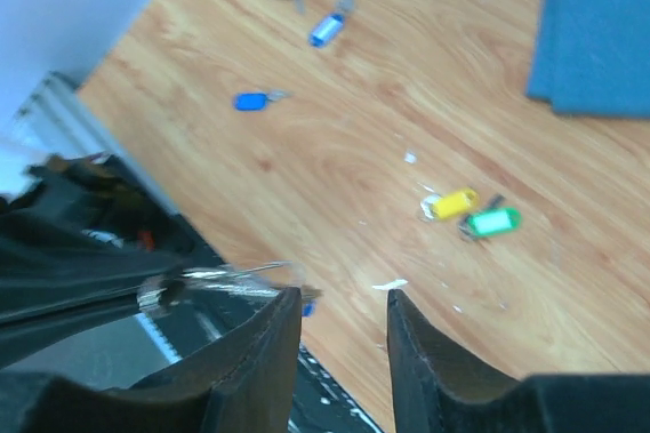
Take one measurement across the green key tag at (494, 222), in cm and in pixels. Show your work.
Physical size ≈ 4.9 cm
Endpoints: (470, 228), (519, 216)
Size in pixels = √((519 − 470)² + (228 − 216)²) = 50 px
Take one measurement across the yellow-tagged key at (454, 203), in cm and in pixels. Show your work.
Physical size ≈ 4.9 cm
Endpoints: (432, 213), (477, 195)
Size in pixels = √((477 − 432)² + (213 − 195)²) = 48 px
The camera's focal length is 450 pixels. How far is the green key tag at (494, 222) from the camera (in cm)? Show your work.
Distance = focal length × physical size / size in pixels = 450 × 4.9 / 50 = 44.1 cm
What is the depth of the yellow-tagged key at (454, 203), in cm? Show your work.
Distance = focal length × physical size / size in pixels = 450 × 4.9 / 48 = 45.9 cm
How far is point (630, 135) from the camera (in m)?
0.41
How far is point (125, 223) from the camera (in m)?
0.53
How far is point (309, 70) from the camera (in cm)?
53.9
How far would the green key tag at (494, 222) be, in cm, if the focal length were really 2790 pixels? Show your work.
Distance = focal length × physical size / size in pixels = 2790 × 4.9 / 50 = 273.4 cm
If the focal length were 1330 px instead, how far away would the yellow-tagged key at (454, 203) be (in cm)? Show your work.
Distance = focal length × physical size / size in pixels = 1330 × 4.9 / 48 = 135.8 cm
